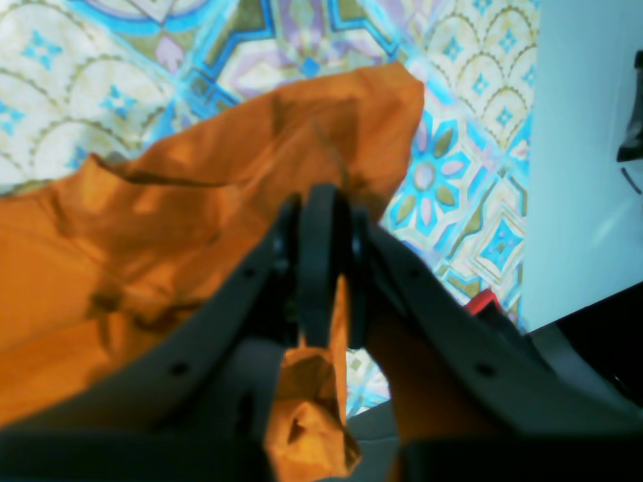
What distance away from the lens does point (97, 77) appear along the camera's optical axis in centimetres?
14.6

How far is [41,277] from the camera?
158 mm

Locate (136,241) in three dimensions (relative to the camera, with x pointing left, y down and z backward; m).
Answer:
(0.078, 0.000, -0.156)

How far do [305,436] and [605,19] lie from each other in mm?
326

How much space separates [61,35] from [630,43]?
1.101ft

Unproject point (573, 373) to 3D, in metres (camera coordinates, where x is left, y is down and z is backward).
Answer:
(-0.475, 0.250, -0.675)

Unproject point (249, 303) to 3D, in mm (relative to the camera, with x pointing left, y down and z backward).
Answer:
(15, 13, -75)

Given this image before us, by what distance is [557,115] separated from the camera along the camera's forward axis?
0.24m

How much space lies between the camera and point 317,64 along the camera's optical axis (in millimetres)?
174

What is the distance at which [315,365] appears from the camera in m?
0.21

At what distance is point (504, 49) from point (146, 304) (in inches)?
9.32

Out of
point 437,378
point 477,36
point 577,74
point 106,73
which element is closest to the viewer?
point 437,378

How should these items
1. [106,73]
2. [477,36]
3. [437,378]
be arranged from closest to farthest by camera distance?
[437,378]
[106,73]
[477,36]

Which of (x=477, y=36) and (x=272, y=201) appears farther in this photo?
(x=477, y=36)

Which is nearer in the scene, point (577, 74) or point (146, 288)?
point (146, 288)

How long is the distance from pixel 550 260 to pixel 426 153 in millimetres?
154

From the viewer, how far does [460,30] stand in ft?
0.64

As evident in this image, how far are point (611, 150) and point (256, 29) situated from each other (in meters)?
0.27

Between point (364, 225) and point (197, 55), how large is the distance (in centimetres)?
11.3

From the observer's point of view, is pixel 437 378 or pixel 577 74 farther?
pixel 577 74

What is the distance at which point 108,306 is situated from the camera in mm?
164

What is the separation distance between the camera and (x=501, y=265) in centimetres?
26.5

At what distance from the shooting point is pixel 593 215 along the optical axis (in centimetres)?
28.7
